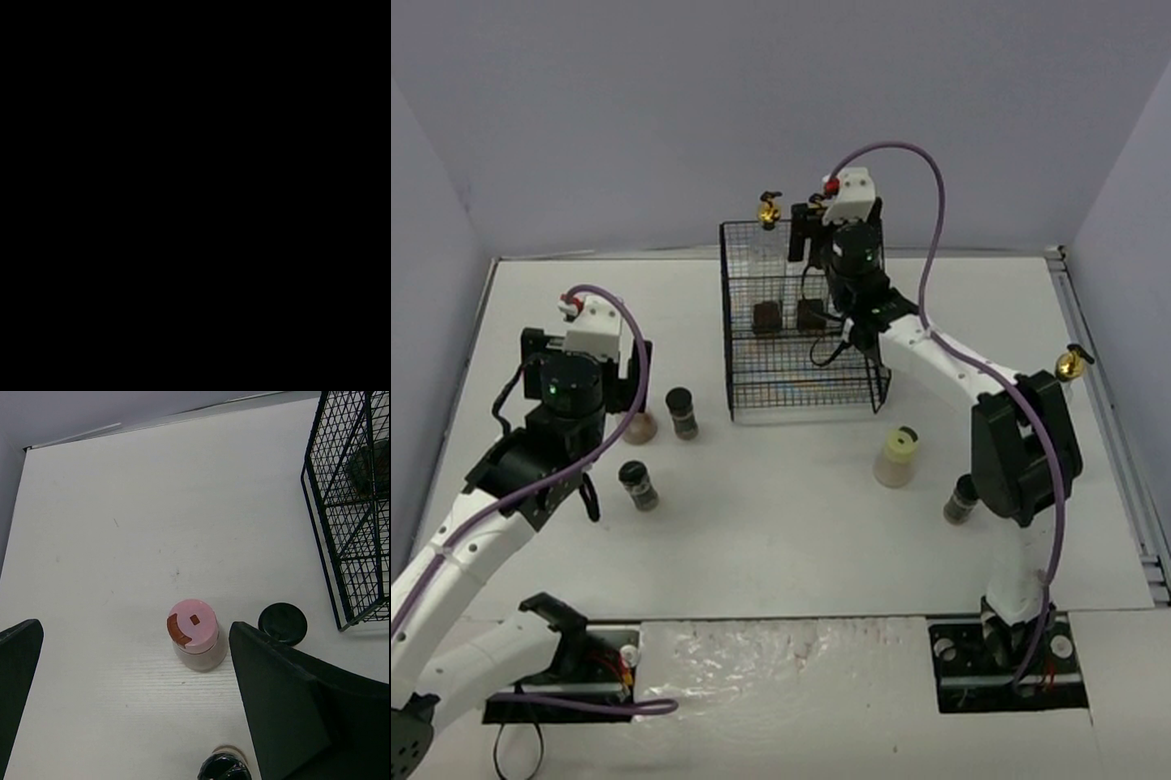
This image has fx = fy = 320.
How far forward, along the gripper's axis, is the squat pink-capped jar near (193, 632) from the tips of the jaws? In centimeters, please.
=> 7.3
L/R offset to the squat pink-capped jar near (193, 632) from the tips? In centimeters, please. Positive means right.
=> 4.7
